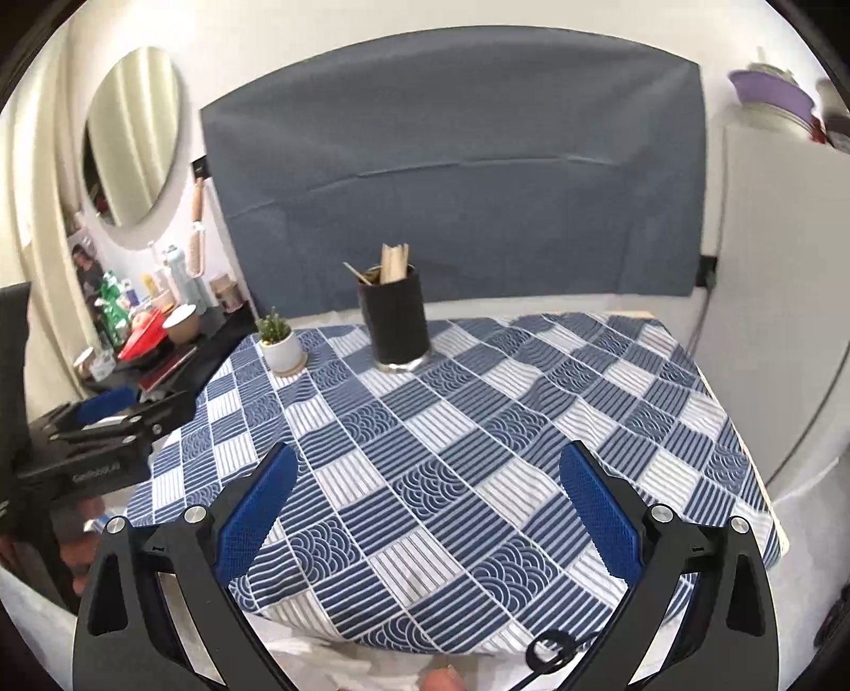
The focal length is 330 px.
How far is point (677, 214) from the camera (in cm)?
53.5
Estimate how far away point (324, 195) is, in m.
0.62
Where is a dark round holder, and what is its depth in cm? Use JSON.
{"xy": [393, 308], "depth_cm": 51.1}
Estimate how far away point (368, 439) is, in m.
0.46
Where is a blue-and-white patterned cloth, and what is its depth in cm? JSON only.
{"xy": [429, 529], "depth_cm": 33.0}
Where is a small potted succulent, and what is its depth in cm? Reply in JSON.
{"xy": [285, 356], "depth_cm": 58.4}
